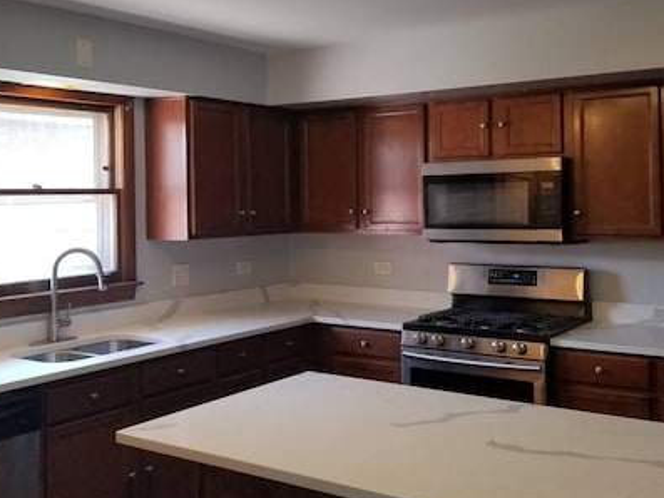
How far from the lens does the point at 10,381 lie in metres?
2.86

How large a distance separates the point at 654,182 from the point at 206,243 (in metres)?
2.40

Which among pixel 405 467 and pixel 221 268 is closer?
pixel 405 467

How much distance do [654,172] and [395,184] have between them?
4.50ft

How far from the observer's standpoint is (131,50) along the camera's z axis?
3.66m

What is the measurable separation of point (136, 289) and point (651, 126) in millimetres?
2642

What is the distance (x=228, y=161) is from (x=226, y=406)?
6.84 feet

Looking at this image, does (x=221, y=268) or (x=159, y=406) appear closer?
(x=159, y=406)

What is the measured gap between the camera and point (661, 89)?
355cm

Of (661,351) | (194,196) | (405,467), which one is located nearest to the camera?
(405,467)

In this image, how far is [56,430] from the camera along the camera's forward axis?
305 centimetres

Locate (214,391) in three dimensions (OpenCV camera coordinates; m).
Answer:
(-0.55, 0.67, 3.75)

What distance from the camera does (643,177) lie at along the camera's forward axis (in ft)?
11.9

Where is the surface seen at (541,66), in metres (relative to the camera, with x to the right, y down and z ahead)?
(0.98, -0.86, 3.65)

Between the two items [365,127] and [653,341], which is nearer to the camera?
[653,341]

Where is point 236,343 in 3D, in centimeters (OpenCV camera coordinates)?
(-47, 46, 387)

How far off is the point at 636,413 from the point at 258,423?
6.33 feet

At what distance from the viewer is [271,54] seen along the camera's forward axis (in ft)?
14.8

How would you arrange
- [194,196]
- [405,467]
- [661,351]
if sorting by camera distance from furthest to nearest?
[194,196], [661,351], [405,467]

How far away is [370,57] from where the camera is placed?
4.16 m

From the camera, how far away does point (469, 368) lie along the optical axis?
376cm

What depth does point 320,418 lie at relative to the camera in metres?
2.25

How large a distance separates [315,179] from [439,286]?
959mm
